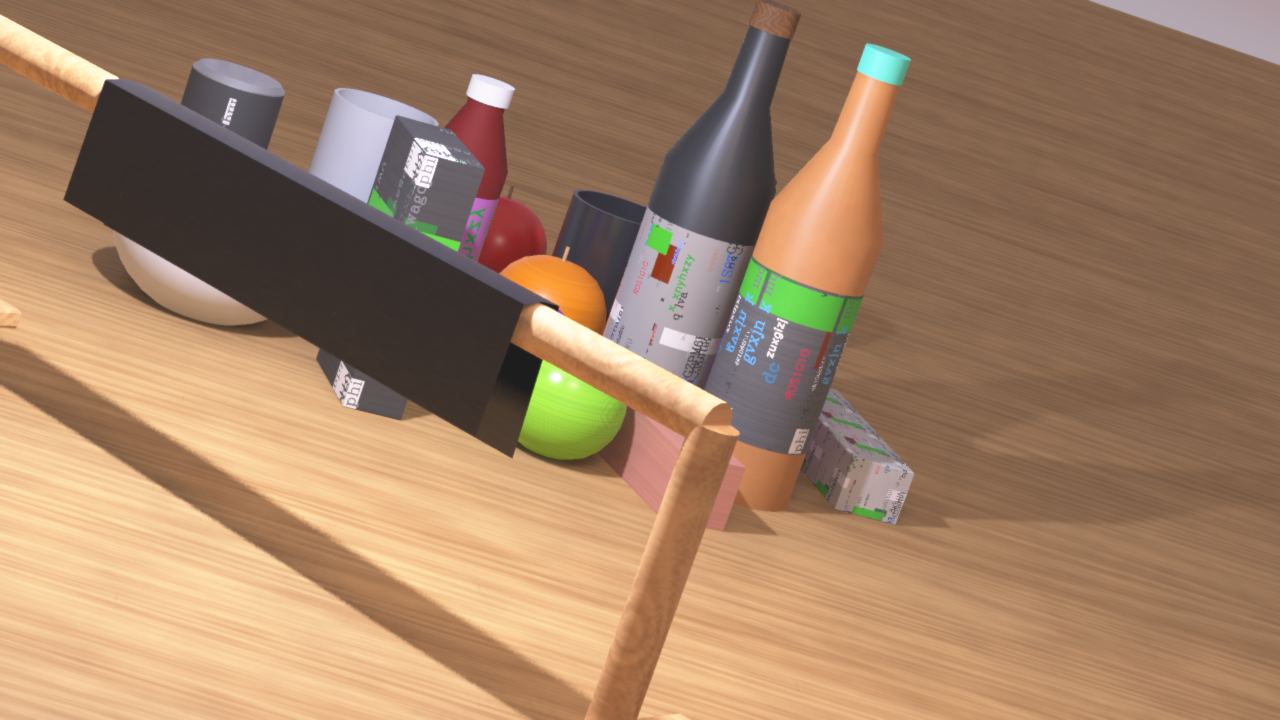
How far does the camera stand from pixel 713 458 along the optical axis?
1.556m

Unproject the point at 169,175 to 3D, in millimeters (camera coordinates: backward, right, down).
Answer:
(-1762, -248, -97)

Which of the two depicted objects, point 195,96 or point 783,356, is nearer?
point 783,356

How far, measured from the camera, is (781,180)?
3.393 m

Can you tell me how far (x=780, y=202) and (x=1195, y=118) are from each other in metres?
3.295

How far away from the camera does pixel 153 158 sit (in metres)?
1.769

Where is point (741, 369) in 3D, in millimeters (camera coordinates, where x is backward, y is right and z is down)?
(-2121, 64, 6)

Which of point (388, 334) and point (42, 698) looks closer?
point (42, 698)

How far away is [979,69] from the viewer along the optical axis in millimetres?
4940

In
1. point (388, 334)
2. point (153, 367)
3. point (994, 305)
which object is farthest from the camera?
point (994, 305)

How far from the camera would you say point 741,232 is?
7.048ft

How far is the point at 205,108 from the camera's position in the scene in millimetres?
2272

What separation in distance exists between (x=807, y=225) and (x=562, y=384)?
0.614 ft

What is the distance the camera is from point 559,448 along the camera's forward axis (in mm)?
2065

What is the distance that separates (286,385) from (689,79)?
185.7 centimetres

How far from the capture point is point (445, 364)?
64.70 inches

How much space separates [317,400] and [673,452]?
0.722ft
